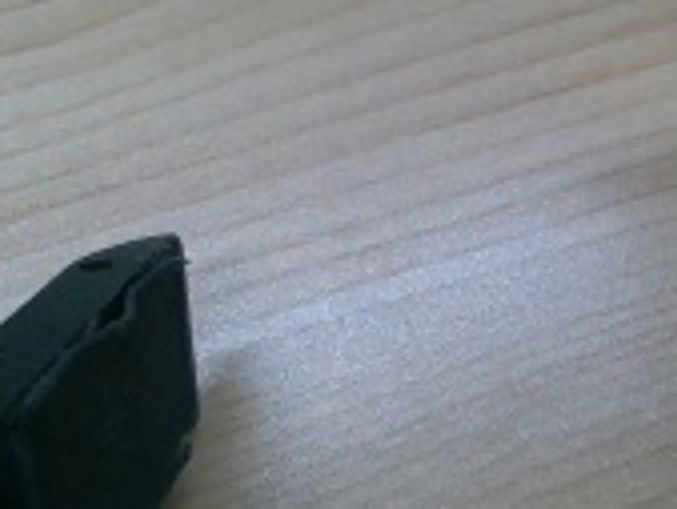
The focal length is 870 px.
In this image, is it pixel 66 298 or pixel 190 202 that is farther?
pixel 190 202

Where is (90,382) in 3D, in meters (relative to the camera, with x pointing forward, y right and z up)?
(0.072, -0.019, -0.010)

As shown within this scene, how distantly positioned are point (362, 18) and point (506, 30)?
22 millimetres

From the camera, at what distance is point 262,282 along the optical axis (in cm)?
11.4

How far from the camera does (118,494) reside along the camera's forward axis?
0.076m

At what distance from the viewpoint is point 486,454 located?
0.101 m

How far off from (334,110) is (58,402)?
0.225 ft

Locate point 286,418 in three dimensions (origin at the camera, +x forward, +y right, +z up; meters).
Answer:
(0.105, -0.006, -0.019)

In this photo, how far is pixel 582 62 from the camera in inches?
4.91

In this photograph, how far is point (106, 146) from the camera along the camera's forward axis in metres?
0.126

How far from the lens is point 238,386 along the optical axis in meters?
0.108

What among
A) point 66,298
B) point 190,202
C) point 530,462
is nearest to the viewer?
point 66,298

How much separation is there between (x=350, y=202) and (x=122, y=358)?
0.048m

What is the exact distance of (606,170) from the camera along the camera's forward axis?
0.116 metres

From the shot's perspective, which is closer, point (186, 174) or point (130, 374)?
point (130, 374)

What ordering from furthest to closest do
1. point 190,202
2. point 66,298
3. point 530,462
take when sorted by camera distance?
point 190,202, point 530,462, point 66,298

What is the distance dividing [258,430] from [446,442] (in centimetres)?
2.2

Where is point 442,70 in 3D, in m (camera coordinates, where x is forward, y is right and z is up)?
(0.126, 0.015, 0.027)

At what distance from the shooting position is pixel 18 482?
6.4 cm

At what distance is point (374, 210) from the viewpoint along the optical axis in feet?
0.383

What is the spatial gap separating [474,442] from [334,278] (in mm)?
28

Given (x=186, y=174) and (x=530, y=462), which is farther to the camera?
(x=186, y=174)

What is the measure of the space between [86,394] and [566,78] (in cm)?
8.3
